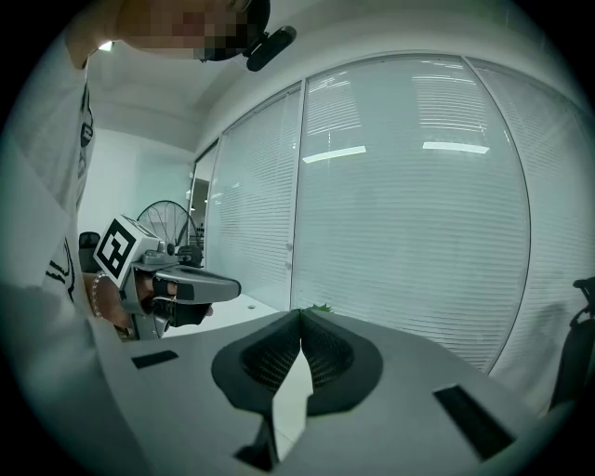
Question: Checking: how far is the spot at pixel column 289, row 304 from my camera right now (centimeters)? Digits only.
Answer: 70.9

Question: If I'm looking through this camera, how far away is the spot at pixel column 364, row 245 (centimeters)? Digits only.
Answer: 54.1

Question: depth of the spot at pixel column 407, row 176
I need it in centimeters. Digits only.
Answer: 44.6

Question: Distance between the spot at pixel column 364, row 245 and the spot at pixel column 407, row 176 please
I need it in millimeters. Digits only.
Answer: 333

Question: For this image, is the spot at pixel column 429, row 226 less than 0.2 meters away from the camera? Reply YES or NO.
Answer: NO.

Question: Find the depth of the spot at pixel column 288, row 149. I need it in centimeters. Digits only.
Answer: 76.7

